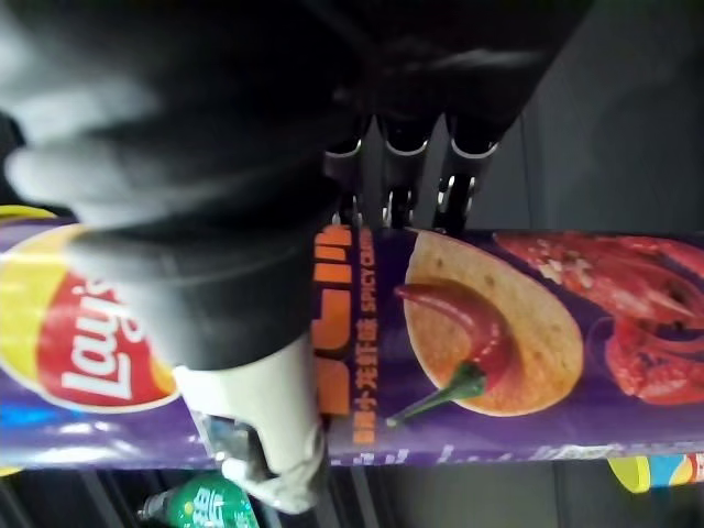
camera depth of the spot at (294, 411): 0.068 m
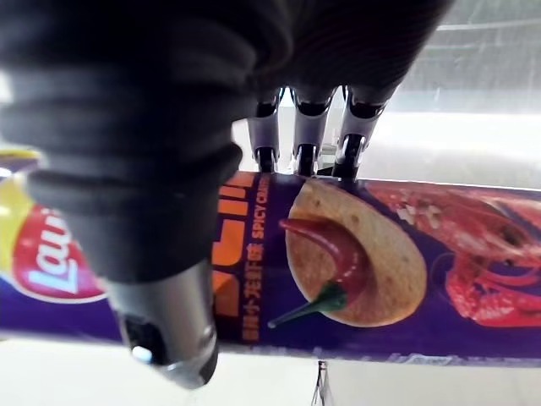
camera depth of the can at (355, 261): 0.092 m
